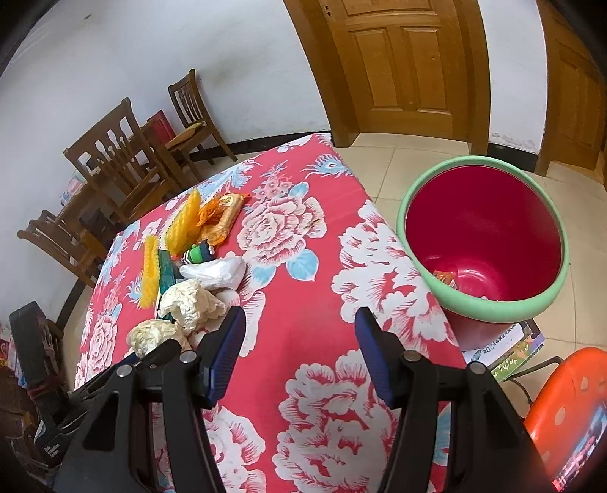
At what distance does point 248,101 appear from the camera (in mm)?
1419

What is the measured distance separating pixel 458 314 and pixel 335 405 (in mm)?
137

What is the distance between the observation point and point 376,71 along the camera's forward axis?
1.050 m

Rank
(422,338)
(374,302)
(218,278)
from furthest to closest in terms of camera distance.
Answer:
(218,278) → (374,302) → (422,338)

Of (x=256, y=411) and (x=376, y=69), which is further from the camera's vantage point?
(x=376, y=69)

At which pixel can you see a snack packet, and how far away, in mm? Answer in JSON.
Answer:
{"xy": [223, 215], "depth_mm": 298}

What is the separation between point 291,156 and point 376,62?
123.3cm

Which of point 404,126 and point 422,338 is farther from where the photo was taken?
point 404,126

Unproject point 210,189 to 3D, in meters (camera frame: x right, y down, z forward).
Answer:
(-0.174, -0.119, 0.413)

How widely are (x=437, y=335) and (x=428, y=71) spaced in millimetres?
1463

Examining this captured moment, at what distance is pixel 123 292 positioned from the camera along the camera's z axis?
12.34 inches

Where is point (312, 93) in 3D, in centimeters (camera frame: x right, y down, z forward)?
(6.9, -97.6, 120.5)

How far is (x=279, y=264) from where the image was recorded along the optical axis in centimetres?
24.0

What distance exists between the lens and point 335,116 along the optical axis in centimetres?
125.8

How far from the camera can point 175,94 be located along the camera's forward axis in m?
1.485

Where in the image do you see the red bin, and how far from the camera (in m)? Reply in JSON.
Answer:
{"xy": [484, 242], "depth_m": 0.341}

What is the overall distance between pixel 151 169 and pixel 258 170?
1011 millimetres

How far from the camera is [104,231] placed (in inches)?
43.83

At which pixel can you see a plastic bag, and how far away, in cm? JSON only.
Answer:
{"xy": [214, 270], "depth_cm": 22.5}

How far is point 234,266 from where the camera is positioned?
228 millimetres
